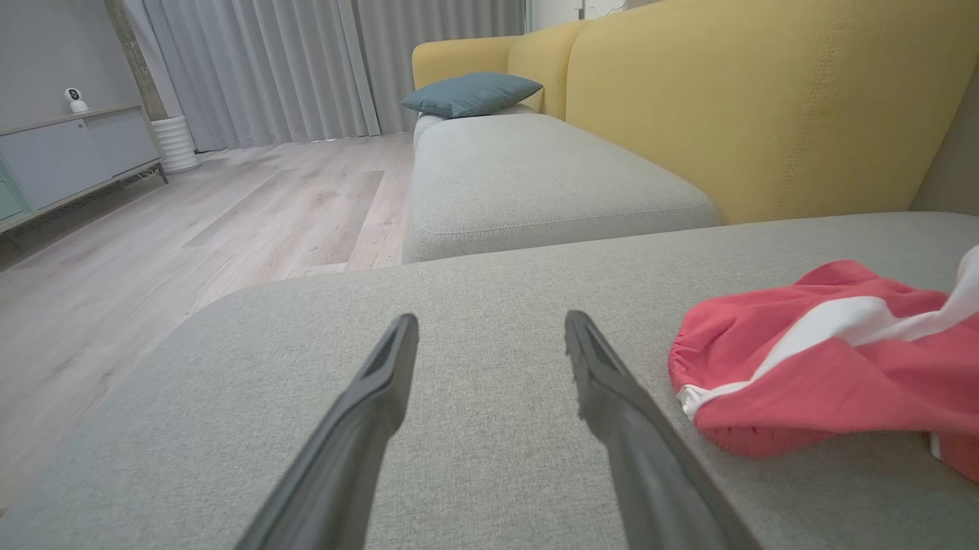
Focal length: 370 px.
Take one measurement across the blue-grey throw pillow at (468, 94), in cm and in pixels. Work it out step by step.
True span ~ 64.5 cm
Endpoints: (402, 104), (542, 84)
Span in the image = sqrt((542 - 402)**2 + (104 - 84)**2) = 141 px
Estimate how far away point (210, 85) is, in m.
3.07
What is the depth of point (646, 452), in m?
0.07
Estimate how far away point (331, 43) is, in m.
3.04
